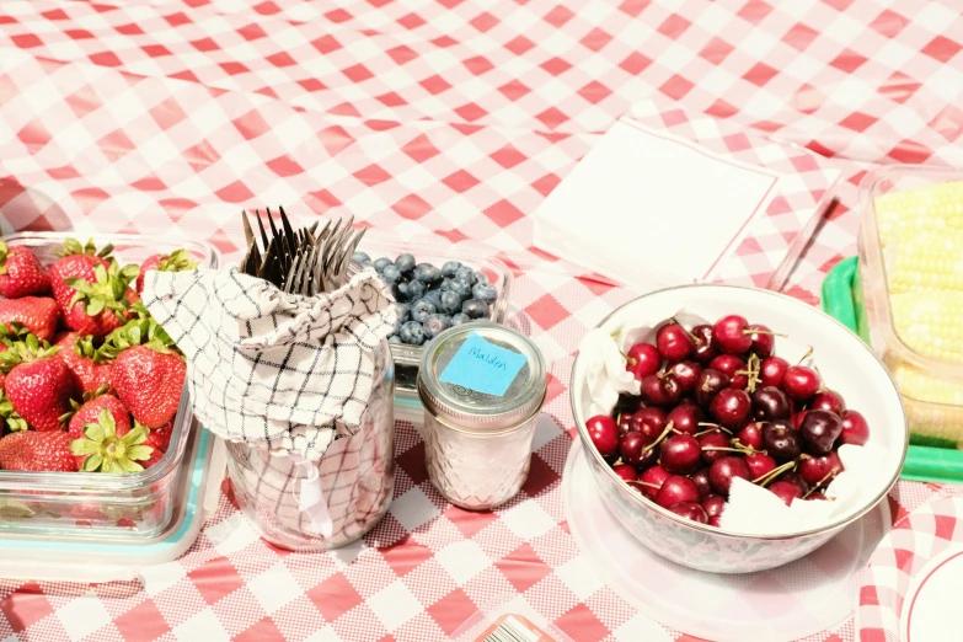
Q1. The clear glass jar with forks at (348, 454) — real length?
A1. 19.1 cm

Q2. Can I get the width of the glass bowl of cherries?
A2. 20.9 cm

Q3. What does the clear glass jar with forks at (348, 454) measure across?
A3. 10.0 cm

Q4. Estimate how far from the lens the black and white checkered cloth napkin is.
A4. 69.5 cm

Q5. Can you see whether the glass container of blueberries at (433, 298) or the glass food container lid at (482, 378) is farther from the camera?
A5. the glass container of blueberries

Q6. The glass food container lid at (482, 378) less wide than 3 cm?
A6. no

